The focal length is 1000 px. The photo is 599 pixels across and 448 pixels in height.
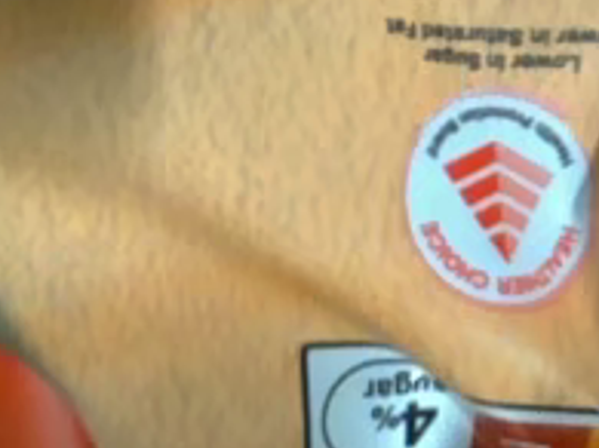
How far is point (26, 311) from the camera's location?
0.083m

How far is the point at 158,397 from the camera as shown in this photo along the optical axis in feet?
0.283

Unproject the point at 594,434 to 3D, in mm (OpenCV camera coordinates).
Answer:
(25, 19, 90)

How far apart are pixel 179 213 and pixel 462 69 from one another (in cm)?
2.7

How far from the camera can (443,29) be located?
88 millimetres

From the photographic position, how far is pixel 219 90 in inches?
3.31

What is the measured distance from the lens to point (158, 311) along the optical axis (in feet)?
0.281

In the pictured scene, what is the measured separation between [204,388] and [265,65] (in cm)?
2.8

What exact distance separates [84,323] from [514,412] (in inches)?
1.52

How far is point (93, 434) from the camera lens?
0.279 feet

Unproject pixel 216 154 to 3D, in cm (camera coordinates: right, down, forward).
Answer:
(-0.7, -0.6, 8.4)

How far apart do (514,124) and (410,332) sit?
0.020 meters

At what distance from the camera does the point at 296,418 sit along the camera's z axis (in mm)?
89

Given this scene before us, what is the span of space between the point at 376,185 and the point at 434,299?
11 mm

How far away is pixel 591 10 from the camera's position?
91 millimetres

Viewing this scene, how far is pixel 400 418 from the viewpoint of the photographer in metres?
0.090

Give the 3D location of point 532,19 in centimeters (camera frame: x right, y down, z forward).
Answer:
(1.9, -1.7, 9.0)

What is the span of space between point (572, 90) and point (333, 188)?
22 mm
